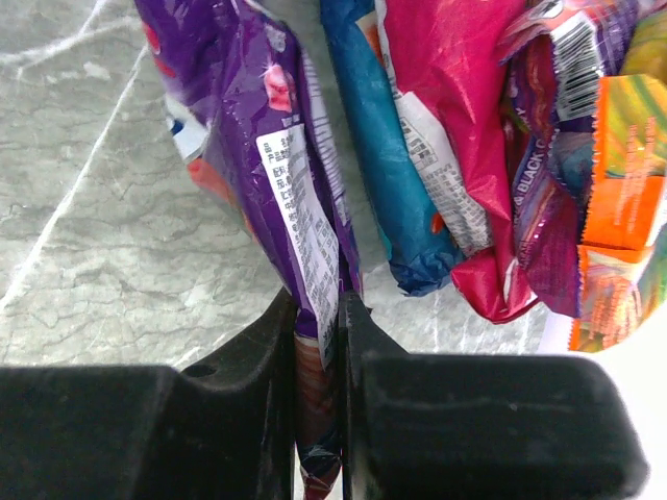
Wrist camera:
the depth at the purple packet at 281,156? 0.090 m.
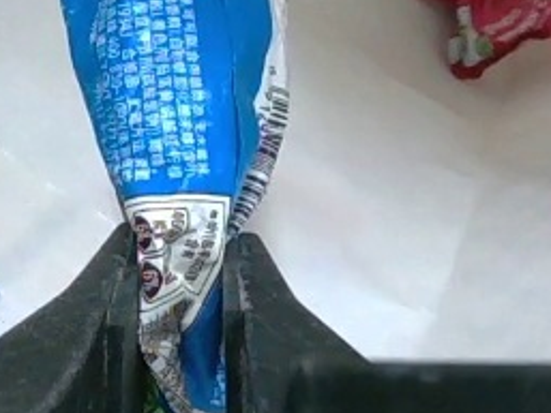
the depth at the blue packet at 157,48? 0.123 m.
